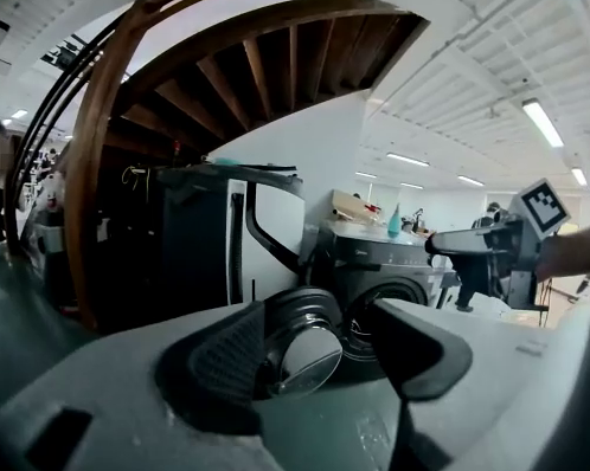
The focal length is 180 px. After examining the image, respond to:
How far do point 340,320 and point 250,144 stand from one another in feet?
6.163

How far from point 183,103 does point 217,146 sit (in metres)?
0.849

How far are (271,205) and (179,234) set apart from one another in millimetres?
410

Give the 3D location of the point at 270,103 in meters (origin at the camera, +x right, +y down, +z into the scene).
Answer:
(-0.290, -1.354, 1.575)

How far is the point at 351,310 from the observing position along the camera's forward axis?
0.749 metres

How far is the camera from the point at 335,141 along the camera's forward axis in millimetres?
1902

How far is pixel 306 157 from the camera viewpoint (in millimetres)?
1912

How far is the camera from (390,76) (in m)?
1.240

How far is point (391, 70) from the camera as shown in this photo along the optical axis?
1150 millimetres

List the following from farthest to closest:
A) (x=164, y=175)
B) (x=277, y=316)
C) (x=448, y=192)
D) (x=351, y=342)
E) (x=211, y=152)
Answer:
1. (x=448, y=192)
2. (x=211, y=152)
3. (x=351, y=342)
4. (x=164, y=175)
5. (x=277, y=316)

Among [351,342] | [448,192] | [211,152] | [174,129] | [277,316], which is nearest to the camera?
[277,316]

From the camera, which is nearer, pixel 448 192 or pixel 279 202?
pixel 279 202

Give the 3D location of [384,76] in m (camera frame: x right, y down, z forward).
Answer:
(0.897, -1.669, 1.297)

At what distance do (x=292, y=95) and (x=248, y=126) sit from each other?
1.939 feet

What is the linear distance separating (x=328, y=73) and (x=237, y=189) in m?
1.613

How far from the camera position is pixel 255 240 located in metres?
0.764

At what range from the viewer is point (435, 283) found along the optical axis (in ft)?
2.356

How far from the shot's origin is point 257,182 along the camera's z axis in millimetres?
722

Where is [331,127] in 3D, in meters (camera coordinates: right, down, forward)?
(0.402, -1.275, 1.844)

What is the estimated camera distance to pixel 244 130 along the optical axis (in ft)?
5.674

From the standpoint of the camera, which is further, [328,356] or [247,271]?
[247,271]

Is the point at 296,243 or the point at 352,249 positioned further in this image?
the point at 296,243

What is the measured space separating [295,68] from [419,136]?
3073 millimetres
